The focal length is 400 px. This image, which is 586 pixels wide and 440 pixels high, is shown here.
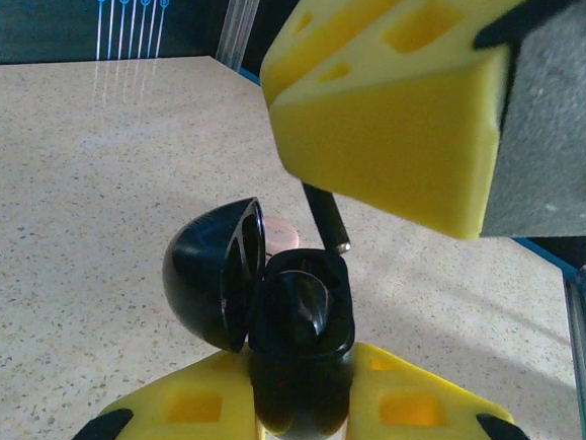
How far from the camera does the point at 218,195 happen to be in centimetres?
41.4

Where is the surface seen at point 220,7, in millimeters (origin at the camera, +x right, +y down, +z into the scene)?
(-132, -382, 711)

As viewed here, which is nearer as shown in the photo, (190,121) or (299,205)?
(299,205)

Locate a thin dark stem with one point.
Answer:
(325, 218)

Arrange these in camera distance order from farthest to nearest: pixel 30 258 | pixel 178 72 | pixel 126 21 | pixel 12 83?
pixel 178 72, pixel 126 21, pixel 12 83, pixel 30 258

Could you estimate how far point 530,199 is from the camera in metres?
0.064

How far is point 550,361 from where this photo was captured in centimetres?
39.2

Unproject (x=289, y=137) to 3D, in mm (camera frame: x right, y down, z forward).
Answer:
(-1, -15, 70)

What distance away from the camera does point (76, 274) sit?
0.279 metres

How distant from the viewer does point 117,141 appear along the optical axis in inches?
16.71

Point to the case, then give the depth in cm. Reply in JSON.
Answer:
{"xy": [300, 317], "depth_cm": 6.7}

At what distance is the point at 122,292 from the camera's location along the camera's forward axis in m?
0.281

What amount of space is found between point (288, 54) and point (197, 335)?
5.6 cm

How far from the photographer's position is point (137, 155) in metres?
0.417

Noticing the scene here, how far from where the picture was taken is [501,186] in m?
0.060

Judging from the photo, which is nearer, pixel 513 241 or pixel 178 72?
pixel 513 241

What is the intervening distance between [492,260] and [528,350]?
150 mm

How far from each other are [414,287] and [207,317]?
1.236 feet

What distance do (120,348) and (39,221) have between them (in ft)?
0.426
